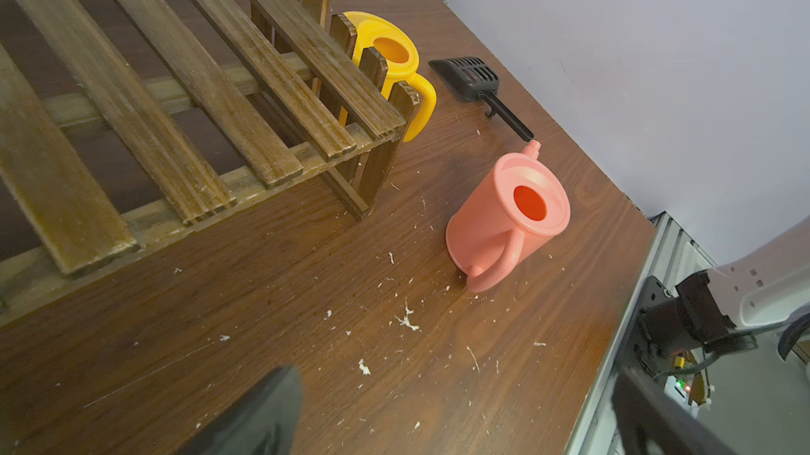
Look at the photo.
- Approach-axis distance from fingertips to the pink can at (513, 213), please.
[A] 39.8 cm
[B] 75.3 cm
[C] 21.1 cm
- [C] 21.1 cm
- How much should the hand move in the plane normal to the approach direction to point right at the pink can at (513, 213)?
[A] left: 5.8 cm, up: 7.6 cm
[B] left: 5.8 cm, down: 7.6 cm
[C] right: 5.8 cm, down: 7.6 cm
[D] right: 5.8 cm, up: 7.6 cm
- [C] right: 5.8 cm, down: 7.6 cm
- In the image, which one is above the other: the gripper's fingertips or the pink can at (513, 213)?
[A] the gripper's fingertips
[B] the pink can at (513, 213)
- [B] the pink can at (513, 213)
